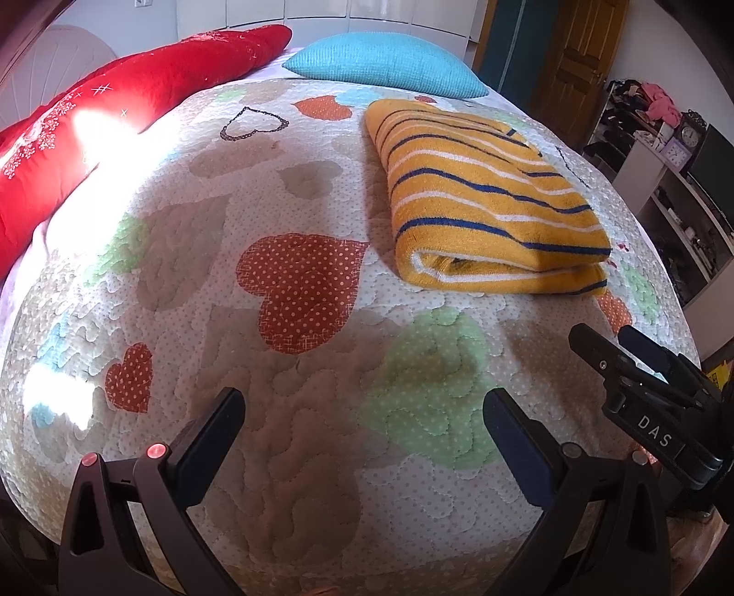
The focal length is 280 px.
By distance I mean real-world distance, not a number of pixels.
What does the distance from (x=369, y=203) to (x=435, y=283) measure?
99 mm

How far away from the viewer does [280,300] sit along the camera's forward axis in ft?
0.555

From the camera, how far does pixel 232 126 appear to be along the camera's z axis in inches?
12.78

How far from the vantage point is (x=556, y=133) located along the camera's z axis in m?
1.830

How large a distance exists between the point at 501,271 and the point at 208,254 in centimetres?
21.2

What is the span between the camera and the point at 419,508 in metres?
0.110

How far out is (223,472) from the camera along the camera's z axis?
109mm

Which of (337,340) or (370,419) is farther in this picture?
(337,340)

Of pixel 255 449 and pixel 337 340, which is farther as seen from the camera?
pixel 337 340

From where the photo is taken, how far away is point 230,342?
15.0 cm

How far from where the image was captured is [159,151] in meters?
0.278

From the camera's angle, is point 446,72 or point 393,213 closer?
point 393,213

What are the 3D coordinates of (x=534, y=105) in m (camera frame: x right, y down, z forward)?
(1.826, -2.153, 2.023)

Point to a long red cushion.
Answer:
(115, 124)

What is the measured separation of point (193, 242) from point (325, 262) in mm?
113

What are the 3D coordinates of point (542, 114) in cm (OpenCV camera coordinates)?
(182.1, -196.6, 195.1)

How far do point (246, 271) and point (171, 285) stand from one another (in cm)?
6.0

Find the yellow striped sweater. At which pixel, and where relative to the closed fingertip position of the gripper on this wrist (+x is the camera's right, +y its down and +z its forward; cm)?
[486,197], offset (8.8, -11.3, 4.7)

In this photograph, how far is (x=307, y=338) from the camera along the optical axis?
0.157 meters
